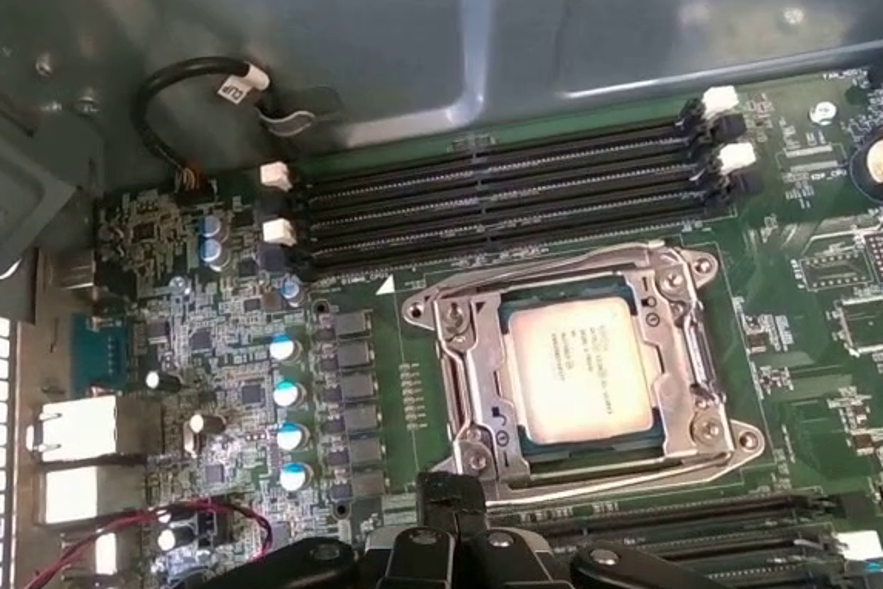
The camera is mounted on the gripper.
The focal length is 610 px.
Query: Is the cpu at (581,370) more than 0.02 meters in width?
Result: Yep
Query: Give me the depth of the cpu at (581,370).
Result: The camera is 185 millimeters from the cpu at (581,370).
